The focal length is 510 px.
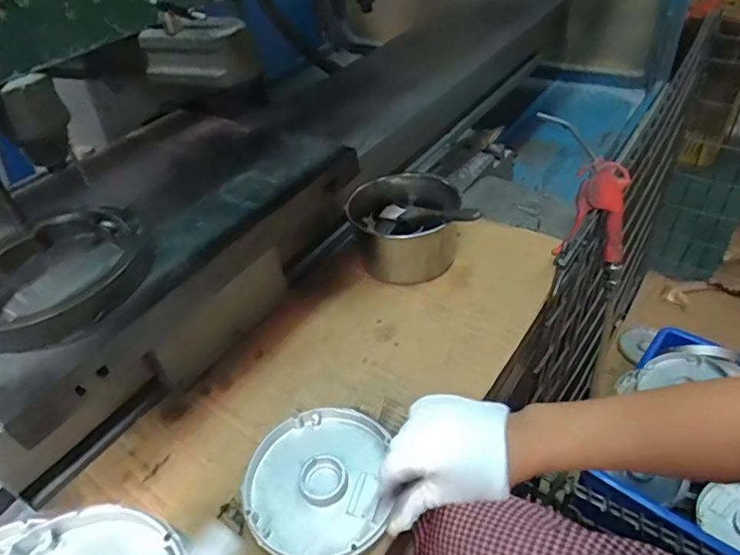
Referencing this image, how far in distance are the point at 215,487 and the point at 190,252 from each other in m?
0.220

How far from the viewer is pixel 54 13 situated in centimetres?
24.4

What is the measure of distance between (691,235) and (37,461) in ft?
5.234

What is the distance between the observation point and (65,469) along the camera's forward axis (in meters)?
0.504

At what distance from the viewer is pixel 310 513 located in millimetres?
446

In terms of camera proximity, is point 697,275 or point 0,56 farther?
point 697,275

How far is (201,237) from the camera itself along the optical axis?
485mm

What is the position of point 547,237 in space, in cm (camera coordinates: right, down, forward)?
(25.1, -5.7, 71.5)

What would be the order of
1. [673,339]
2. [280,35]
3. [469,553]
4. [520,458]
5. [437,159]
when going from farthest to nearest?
[280,35], [673,339], [437,159], [469,553], [520,458]

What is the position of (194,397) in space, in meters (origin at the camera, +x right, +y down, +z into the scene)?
(-0.191, 0.131, 0.562)

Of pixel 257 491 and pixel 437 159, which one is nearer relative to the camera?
pixel 257 491

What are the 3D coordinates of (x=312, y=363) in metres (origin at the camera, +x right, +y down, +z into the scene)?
(-0.064, 0.097, 0.575)

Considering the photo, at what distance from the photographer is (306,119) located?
5.136 ft

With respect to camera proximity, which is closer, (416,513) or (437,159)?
(416,513)

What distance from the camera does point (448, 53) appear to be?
111.5 centimetres

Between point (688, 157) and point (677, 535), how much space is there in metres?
1.825

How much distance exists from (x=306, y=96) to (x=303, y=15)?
230 mm

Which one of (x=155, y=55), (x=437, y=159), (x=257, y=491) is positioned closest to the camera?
(x=155, y=55)

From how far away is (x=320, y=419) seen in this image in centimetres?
50.8

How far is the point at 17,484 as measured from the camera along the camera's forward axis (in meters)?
0.466

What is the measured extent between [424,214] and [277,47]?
3.162 feet

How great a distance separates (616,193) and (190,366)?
20.54 inches

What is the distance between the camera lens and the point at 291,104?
60.61 inches
